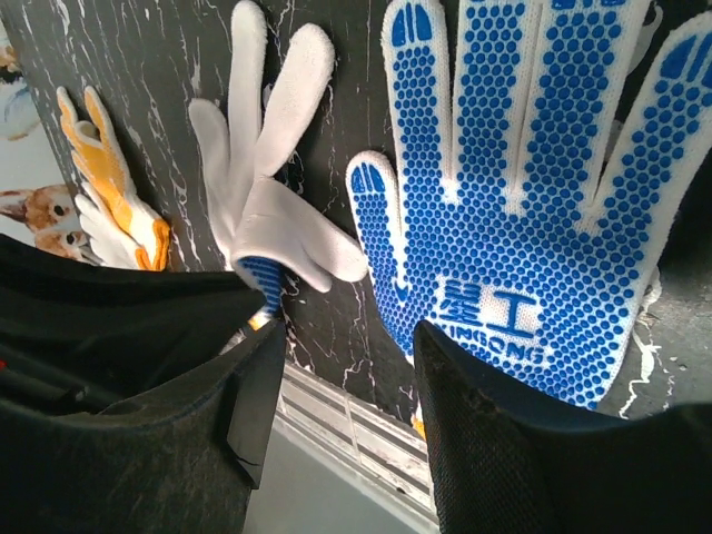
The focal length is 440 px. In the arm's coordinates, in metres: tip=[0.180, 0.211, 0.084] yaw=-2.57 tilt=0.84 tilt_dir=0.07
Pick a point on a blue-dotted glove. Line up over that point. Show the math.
Blue-dotted glove: pixel (501, 239)
Where the gripper would land: (451, 269)
Error right in the picture: about 0.018 m
Error up in the picture: about 0.018 m
Picture right, in the arm's axes = (cos(yaw), sin(yaw)) = (cos(-2.57), sin(-2.57)) = (-0.841, -0.541)
Picture up, in the arm's axes = (-sin(yaw), cos(yaw)) = (0.541, -0.841)
Move = error right * picture right + error up * picture up = 0.018 * (-0.841, -0.541) + 0.018 * (0.541, -0.841) = (-0.005, -0.025) m
Target = tip + move = (0.180, 0.211) + (-0.005, -0.025) = (0.175, 0.186) m
Length of the move = sqrt((-0.005)^2 + (-0.025)^2) = 0.025 m
Already lined up (within 0.02 m)? 0.025 >= 0.02, so no
